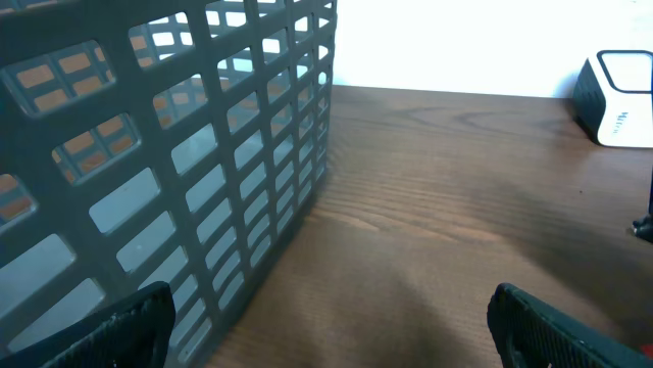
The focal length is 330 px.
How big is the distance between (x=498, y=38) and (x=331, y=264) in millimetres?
444

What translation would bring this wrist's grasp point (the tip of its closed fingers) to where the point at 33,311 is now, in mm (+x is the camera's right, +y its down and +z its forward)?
(-88, 5, 4)

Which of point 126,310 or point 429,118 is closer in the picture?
point 126,310

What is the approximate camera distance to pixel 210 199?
6.55 inches

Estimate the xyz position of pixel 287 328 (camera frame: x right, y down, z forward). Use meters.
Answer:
(-0.031, 0.109, 0.250)

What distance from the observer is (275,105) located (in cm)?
19.8

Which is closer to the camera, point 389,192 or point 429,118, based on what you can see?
point 389,192

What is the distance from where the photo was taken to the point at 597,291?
0.861 ft

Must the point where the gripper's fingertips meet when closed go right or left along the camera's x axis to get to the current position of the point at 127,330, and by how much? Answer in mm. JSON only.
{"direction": "left", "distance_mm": 47}

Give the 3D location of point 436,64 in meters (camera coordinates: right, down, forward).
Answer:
(0.179, -0.198, 0.549)

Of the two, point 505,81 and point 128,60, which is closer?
point 128,60

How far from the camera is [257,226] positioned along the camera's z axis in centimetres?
22.9

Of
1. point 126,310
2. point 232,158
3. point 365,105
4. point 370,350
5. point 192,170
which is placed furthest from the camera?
point 365,105

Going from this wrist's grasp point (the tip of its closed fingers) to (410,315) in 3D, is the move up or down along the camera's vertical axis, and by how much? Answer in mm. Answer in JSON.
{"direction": "down", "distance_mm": 67}

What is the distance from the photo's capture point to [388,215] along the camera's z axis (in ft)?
1.118

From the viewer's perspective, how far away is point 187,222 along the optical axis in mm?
153

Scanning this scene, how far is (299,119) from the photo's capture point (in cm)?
24.0

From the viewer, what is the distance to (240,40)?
0.149 m

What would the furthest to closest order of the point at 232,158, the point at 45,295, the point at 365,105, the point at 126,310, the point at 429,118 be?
the point at 365,105, the point at 429,118, the point at 232,158, the point at 45,295, the point at 126,310

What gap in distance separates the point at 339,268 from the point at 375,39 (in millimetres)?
412

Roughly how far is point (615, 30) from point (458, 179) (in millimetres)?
343

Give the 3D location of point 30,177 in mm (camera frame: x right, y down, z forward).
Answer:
(-80, -2, 88)

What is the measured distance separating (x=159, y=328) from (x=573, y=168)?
45.2 centimetres

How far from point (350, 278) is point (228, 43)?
0.682 ft

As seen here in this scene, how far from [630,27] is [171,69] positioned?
612 millimetres

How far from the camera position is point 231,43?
145 millimetres

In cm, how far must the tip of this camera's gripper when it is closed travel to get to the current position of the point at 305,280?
19.4
